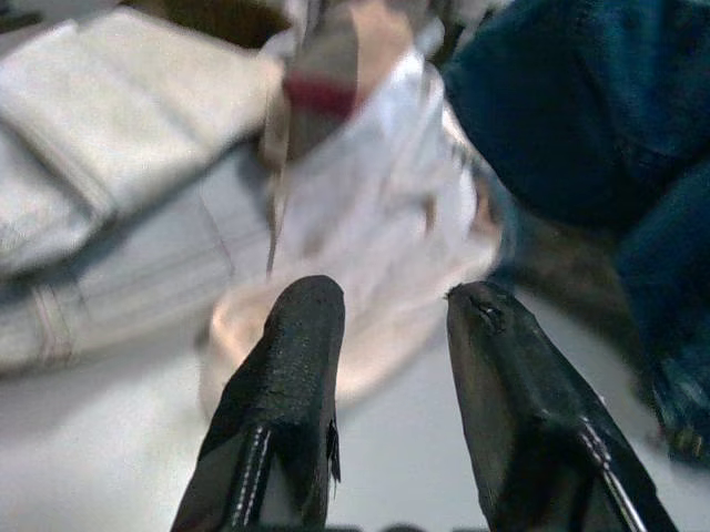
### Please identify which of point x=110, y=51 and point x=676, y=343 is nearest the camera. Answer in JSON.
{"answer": "point x=676, y=343"}

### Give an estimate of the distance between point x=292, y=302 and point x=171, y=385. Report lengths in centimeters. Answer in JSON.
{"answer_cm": 17.3}

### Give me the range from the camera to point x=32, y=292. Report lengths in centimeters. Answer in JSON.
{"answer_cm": 24.3}

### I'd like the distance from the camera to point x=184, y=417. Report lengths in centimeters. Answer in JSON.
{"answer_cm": 21.3}

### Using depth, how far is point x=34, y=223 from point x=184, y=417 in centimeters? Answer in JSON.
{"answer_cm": 11.7}

